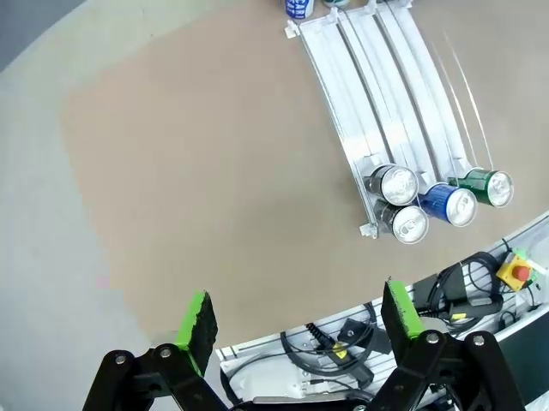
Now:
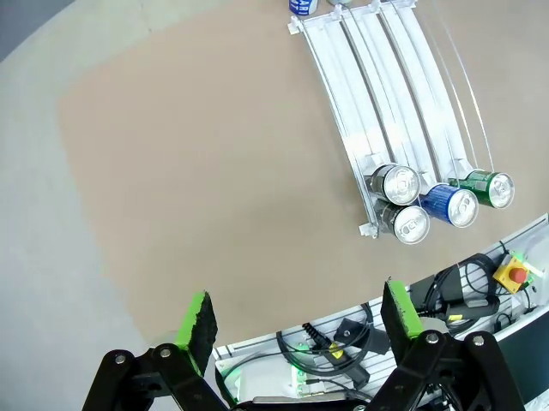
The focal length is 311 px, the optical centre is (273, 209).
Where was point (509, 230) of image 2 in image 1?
[510, 228]
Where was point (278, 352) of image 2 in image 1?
[282, 352]
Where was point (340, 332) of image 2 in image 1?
[343, 332]
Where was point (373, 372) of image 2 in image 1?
[377, 372]
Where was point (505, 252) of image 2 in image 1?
[508, 250]
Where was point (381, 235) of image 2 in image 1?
[381, 235]
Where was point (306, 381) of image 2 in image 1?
[310, 381]
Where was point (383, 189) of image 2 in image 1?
[381, 190]
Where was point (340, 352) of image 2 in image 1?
[344, 352]
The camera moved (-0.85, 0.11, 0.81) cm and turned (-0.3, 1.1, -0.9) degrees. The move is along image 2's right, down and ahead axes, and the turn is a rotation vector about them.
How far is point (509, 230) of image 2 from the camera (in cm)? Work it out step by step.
Same point in image 1: (510, 228)
Lens distortion: too large to triangulate
Depth by eye: about 50.7 cm
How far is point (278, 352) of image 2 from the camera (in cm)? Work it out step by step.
Same point in image 1: (282, 352)
Lens distortion: too large to triangulate
Depth by eye: about 70.2 cm
